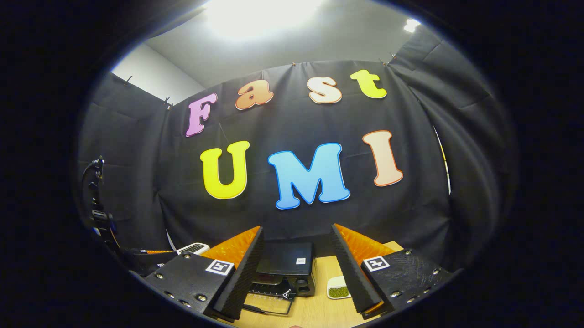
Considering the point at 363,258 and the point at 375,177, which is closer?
the point at 363,258

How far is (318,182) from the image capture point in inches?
24.44

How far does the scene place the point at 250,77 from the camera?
757 millimetres

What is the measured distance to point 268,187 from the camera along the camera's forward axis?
0.648 metres

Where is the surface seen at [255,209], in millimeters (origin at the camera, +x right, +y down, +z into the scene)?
(-178, 227, 648)

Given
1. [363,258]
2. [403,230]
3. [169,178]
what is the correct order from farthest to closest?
[169,178]
[403,230]
[363,258]

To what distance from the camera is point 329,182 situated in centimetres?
61.1

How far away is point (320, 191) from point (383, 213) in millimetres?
340

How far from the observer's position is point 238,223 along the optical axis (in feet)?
2.133

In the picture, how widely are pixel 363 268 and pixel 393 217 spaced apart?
70.1 centimetres

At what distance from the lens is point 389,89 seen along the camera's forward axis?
0.579 meters

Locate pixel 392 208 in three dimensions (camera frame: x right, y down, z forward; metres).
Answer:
(0.473, 0.226, 0.550)

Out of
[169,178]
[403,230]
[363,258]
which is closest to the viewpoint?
[363,258]

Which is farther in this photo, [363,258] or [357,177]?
[357,177]

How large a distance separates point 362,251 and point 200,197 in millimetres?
834

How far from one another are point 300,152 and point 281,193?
0.733 ft

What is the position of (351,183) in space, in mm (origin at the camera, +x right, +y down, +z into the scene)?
(259, 83, 597)

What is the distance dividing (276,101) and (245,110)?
0.181 meters

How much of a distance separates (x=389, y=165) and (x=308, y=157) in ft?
1.262

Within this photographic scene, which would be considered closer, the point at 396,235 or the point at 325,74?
the point at 396,235

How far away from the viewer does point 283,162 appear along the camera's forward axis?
0.649 metres

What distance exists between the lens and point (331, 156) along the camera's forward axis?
619mm

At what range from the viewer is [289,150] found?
649mm
